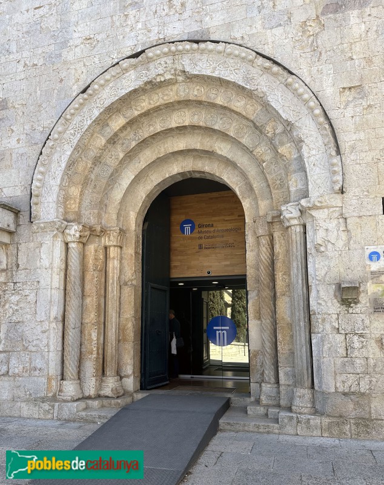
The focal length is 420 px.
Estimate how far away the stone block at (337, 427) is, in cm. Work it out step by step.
Opposite edges: (321, 426), (350, 429)
Real size: about 32.3 cm
Apparent size = sqrt((350 - 321)^2 + (429 - 426)^2) = 29 px
Distance = focal length * real size / apparent size = 420 * 32.3 / 29 = 467.8 cm
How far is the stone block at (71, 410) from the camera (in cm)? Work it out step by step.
Opposite edges: (56, 410), (85, 408)
Real size: about 39.7 cm
Apparent size = sqrt((85 - 56)^2 + (410 - 408)^2) = 29 px
Distance = focal length * real size / apparent size = 420 * 39.7 / 29 = 575.0 cm
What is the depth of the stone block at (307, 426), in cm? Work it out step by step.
Opposite edges: (297, 425), (321, 425)
Real size: about 27.1 cm
Apparent size = 321 - 297 = 24 px
Distance = focal length * real size / apparent size = 420 * 27.1 / 24 = 474.2 cm
